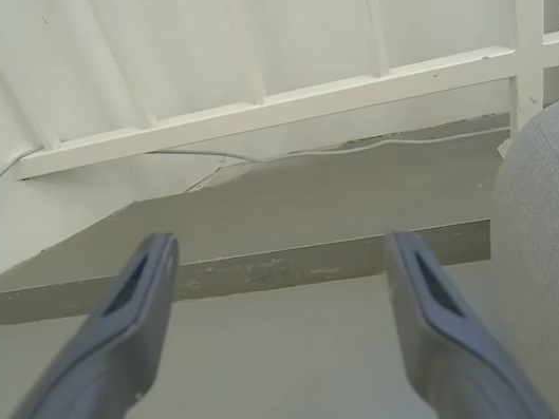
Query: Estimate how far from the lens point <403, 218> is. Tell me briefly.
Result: Looks like 75.8 centimetres.
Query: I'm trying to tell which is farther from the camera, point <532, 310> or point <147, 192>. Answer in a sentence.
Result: My answer is point <147, 192>.
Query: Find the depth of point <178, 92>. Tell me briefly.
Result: Somewhere near 101.5 centimetres.
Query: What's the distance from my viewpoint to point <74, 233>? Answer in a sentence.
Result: The camera is 98.9 centimetres from point <74, 233>.
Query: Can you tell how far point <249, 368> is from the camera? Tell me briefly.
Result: Roughly 68.8 centimetres.
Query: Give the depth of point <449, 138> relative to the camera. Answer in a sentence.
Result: It's roughly 90.8 centimetres from the lens.
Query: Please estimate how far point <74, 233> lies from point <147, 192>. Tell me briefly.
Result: ~16.3 centimetres
